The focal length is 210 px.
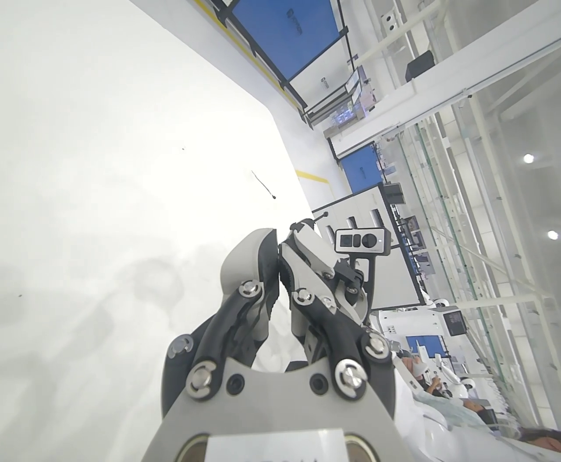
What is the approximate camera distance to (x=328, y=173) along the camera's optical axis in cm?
345.4

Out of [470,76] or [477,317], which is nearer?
[470,76]

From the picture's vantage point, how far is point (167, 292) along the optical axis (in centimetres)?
20.9

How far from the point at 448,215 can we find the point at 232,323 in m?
4.913

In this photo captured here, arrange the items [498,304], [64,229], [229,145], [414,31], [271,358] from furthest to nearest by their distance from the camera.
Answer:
[498,304] → [414,31] → [229,145] → [271,358] → [64,229]

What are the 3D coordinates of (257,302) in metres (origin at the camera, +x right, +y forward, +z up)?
(-0.008, 0.094, -0.028)

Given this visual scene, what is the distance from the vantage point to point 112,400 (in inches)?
5.79

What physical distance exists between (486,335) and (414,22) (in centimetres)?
527.2

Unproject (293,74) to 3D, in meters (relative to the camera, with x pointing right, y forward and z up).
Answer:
(0.252, 2.654, 2.272)

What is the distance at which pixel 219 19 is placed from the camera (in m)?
1.897

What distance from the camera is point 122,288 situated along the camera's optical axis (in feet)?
0.578

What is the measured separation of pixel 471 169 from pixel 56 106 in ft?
15.569

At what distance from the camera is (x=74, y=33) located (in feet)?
0.636

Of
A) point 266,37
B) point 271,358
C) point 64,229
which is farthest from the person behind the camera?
point 266,37

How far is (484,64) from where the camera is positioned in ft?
6.641

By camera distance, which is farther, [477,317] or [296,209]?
[477,317]

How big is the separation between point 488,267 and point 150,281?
16.917 feet

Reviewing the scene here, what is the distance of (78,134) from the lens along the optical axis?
0.586 ft

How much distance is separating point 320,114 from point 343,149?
27.24 inches

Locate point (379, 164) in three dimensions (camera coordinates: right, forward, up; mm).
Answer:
(1907, 3639, 1441)

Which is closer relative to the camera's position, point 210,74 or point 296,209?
point 210,74

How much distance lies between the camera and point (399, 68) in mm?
3030

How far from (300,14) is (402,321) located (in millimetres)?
3290
